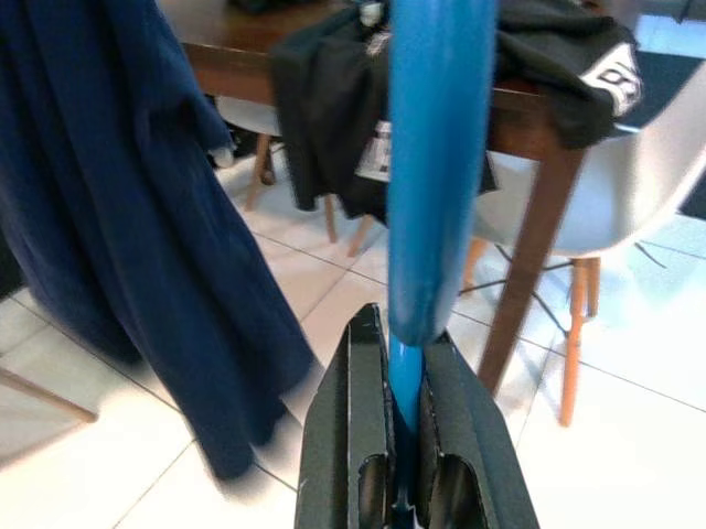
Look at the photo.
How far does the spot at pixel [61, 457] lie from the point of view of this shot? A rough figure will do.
90 cm.
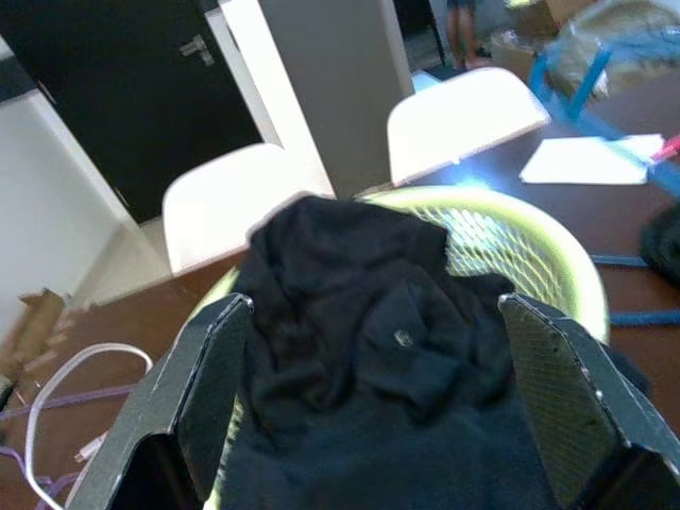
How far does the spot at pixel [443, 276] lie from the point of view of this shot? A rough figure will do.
35 cm.
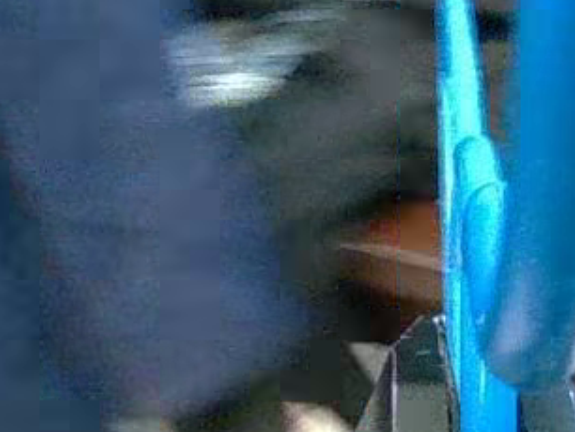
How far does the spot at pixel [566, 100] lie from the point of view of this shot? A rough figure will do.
6 cm.
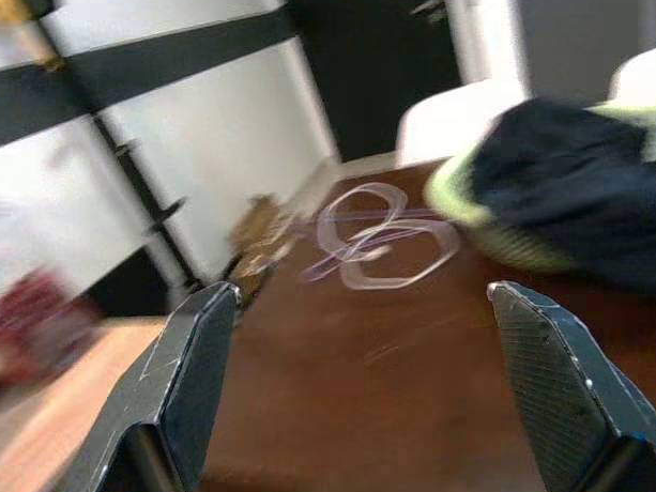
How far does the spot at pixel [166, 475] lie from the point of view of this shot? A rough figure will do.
7 cm.
